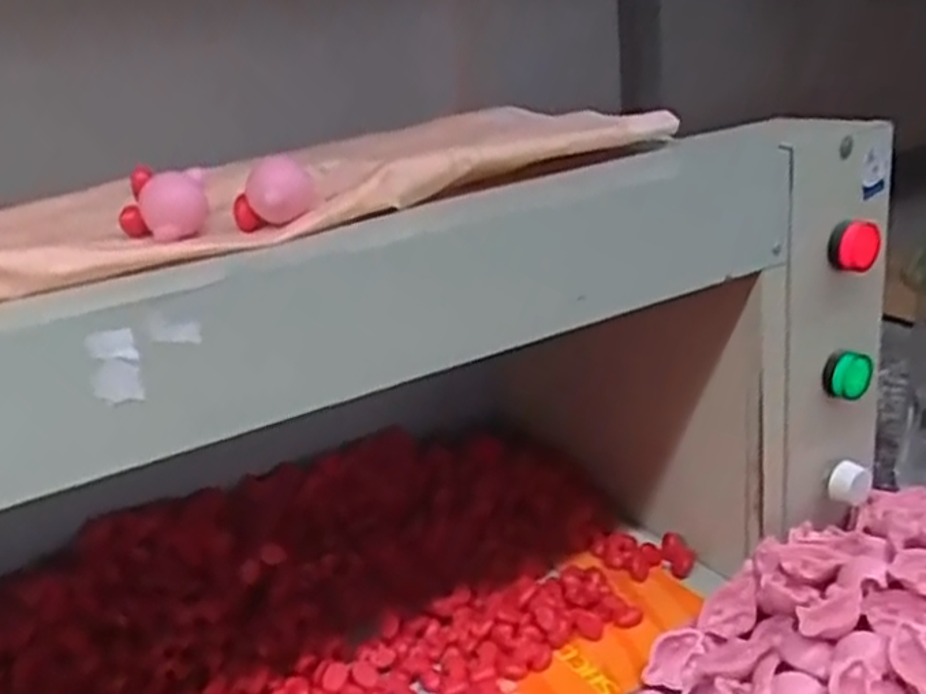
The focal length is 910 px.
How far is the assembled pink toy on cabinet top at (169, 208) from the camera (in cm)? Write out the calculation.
Edge pixels: (120, 210), (209, 210)
True span ≈ 4.0 cm
Apparent span = 209 − 120 = 89 px
Depth = focal length × true span / apparent span = 910 × 4.0 / 89 = 40.9 cm
